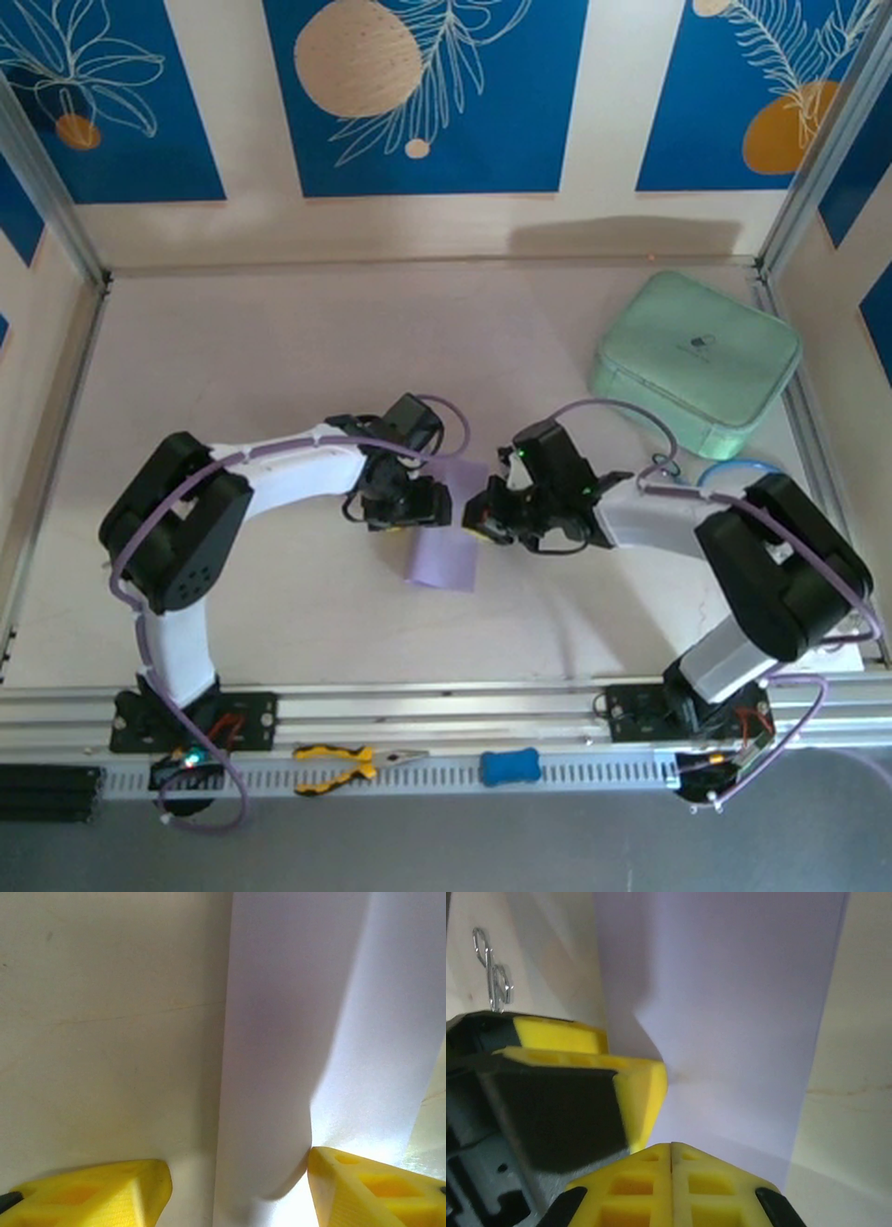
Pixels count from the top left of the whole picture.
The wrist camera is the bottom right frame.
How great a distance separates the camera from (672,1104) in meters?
0.14

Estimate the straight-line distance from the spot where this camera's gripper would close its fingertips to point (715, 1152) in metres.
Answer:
0.04

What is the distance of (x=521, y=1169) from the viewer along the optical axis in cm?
8.3

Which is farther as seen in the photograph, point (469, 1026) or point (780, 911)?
point (469, 1026)

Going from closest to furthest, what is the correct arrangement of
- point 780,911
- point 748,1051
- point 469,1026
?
1. point 780,911
2. point 748,1051
3. point 469,1026

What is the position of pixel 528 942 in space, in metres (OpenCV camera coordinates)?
(-0.117, -0.099, 0.228)

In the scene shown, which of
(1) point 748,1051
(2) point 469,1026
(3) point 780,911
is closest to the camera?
(3) point 780,911

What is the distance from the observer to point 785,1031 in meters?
0.09

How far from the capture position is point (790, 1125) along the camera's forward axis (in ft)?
0.31

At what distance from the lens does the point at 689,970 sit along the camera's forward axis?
107 mm

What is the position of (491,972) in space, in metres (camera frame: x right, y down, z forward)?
(-0.223, -0.110, 0.344)

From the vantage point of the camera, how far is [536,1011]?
0.866 ft

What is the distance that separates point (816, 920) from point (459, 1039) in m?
0.15

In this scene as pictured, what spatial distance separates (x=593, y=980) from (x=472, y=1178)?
118 mm

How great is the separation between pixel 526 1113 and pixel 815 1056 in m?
0.09

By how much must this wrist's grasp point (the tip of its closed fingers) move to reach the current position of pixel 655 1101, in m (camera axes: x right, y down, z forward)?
(-0.007, -0.016, 0.023)

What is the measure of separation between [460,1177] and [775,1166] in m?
0.11

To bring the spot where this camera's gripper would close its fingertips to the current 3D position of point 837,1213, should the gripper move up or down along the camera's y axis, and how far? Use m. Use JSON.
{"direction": "down", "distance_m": 0.017}

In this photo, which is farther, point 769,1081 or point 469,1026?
point 469,1026

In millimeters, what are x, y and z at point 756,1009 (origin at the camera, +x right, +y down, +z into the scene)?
(30, -17, 91)

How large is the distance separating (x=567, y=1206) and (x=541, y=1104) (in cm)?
3.2

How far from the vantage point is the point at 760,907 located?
8.0 centimetres

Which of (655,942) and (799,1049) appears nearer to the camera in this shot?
(799,1049)

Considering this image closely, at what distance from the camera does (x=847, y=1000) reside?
2.79 inches

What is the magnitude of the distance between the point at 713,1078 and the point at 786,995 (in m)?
0.04

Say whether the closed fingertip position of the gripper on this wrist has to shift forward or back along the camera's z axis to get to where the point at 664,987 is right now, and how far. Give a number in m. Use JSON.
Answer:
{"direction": "forward", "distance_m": 0.026}

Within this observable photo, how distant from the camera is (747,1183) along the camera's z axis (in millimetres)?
66
